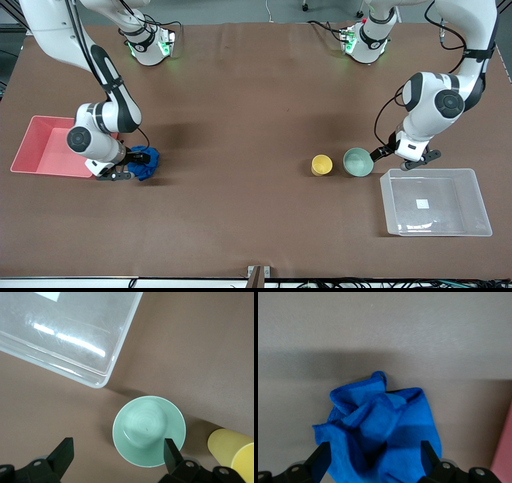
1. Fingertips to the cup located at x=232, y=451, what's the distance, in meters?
0.181 m
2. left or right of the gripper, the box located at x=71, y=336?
left
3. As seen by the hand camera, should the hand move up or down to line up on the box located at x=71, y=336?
up
